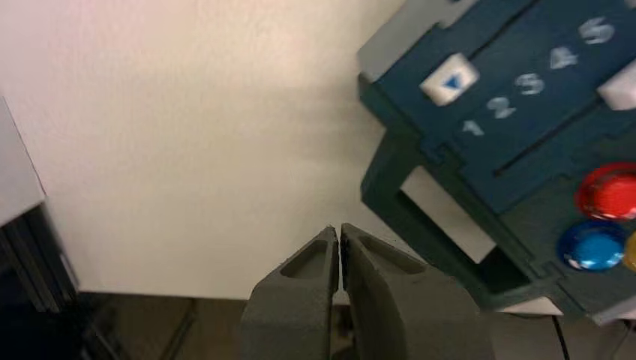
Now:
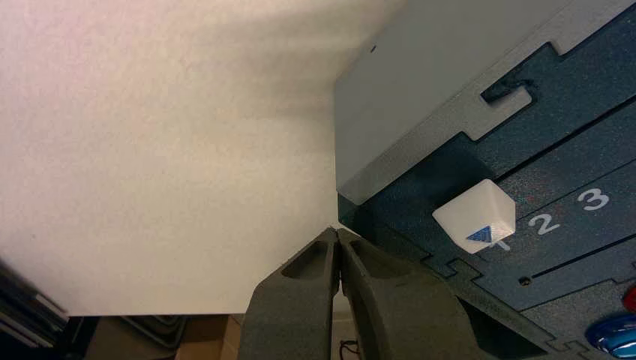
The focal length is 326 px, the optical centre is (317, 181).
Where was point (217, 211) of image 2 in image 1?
[256, 162]
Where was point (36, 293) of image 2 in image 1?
[60, 253]
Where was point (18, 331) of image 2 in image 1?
[34, 289]
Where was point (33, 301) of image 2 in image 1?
[58, 260]
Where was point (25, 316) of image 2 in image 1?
[46, 273]
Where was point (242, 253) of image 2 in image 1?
[268, 214]
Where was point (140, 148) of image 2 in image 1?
[210, 92]
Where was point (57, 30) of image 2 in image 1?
out of view
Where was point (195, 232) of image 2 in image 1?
[231, 185]
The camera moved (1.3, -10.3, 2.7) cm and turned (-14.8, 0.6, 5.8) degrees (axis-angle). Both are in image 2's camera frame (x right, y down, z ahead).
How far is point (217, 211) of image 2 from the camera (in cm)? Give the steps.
Match in image 1: (256, 162)
Lens distortion: small
Corrected for the turn = (256, 162) rotated by (14.8, -0.6, -5.8) degrees = (243, 81)
Parallax in y = 81 - 211 = -130 px
Pixels from centre = 81 - 181 = -100 px
Depth = (focal length × move down - pixels from centre × move ahead) / parallax = (326 × (-10.3) - (-100) × 2.7) / (-130) = (-3357.8 - (-270)) / (-130) = -3087.8 / (-130) = 23.8 cm
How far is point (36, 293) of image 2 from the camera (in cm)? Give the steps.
Match in image 1: (60, 253)
Lens distortion: small
Corrected for the turn = (60, 253) rotated by (14.8, -0.6, -5.8) degrees = (67, 193)
Parallax in y = 193 - 293 = -100 px
Pixels from centre = 193 - 181 = 12 px
Depth = (focal length × move down - pixels from centre × move ahead) / parallax = (326 × (-10.3) - 12 × 2.7) / (-100) = (-3357.8 - 32.4) / (-100) = -3390.2 / (-100) = 33.9 cm
